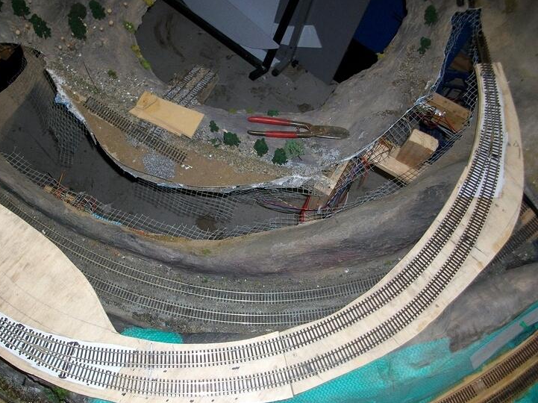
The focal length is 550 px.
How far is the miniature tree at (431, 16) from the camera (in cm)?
143.0
